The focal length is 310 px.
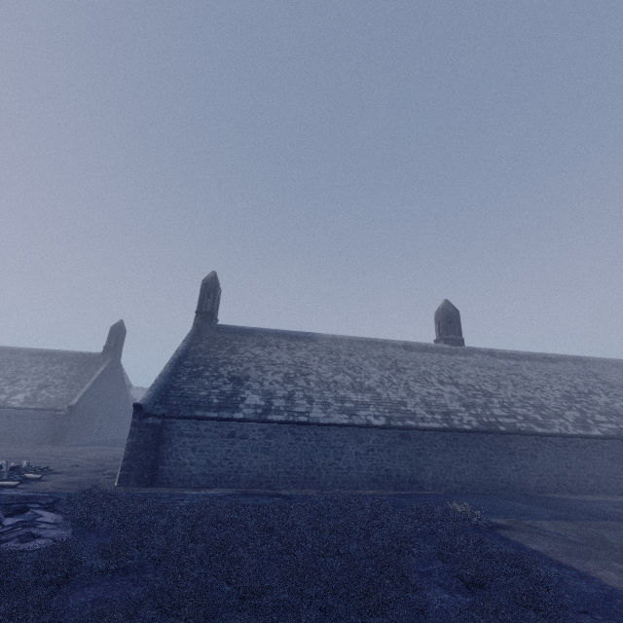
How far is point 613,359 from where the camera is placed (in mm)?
26438

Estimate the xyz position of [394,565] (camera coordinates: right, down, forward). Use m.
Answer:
(1.57, 4.77, 5.86)

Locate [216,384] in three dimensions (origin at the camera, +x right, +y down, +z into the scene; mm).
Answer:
(-4965, 3845, 16297)

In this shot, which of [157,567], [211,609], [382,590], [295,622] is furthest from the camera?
[157,567]

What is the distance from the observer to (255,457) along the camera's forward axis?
14.1 m

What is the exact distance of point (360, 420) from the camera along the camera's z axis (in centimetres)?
1540

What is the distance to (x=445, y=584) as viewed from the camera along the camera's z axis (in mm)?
6066

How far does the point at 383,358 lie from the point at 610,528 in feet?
41.8

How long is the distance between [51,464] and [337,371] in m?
16.6

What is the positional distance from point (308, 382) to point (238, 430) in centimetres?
479

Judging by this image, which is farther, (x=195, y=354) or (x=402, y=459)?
(x=195, y=354)

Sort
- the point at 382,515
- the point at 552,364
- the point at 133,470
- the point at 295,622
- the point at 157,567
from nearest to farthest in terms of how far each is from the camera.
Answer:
1. the point at 295,622
2. the point at 157,567
3. the point at 382,515
4. the point at 133,470
5. the point at 552,364

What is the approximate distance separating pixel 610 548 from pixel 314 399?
1133cm

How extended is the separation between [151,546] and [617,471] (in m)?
22.3

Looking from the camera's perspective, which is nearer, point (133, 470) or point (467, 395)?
point (133, 470)

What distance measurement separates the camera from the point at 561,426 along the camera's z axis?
17109 millimetres

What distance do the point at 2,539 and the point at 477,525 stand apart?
12.5 meters

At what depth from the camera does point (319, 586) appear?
5098mm

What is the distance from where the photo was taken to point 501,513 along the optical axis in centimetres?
1153

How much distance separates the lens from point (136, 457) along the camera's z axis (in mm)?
13117

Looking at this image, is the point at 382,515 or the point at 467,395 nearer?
the point at 382,515

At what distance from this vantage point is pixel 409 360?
71.2 feet

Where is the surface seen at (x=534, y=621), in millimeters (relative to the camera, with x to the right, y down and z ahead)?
(3297, 4576, 4598)
